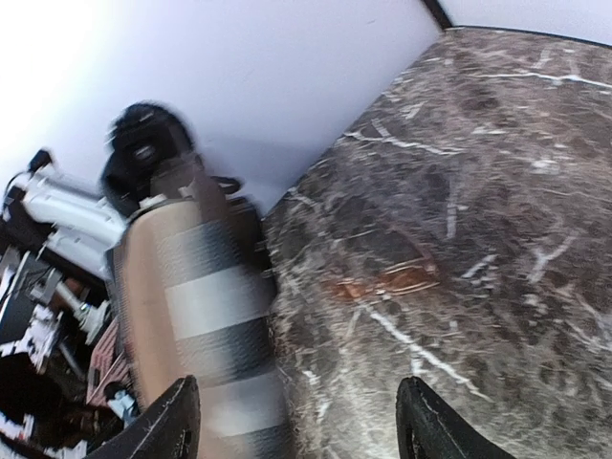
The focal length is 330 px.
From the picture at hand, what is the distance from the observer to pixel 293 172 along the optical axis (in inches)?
27.53

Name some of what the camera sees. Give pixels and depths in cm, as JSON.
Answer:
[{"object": "case", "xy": [206, 316], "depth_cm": 14.7}]

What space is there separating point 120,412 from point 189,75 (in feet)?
2.419

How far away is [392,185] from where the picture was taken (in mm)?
461

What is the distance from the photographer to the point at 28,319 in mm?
741

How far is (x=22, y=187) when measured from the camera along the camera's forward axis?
12.11 inches

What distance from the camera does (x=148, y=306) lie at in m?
0.155

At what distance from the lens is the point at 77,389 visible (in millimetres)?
2316

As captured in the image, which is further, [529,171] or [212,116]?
[212,116]

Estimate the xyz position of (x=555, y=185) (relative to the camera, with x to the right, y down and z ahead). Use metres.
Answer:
(0.275, -0.047, 0.273)

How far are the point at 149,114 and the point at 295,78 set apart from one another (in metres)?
0.520

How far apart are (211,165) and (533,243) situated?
575mm

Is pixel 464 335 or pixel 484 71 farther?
pixel 484 71

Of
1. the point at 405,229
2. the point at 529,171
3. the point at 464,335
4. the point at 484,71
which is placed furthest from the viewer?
the point at 484,71

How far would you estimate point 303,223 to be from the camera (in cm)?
57.2

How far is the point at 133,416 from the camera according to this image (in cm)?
59.4

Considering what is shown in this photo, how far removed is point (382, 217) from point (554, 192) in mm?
232

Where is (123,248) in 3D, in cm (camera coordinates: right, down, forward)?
(-9.7, 1.0, 16.6)
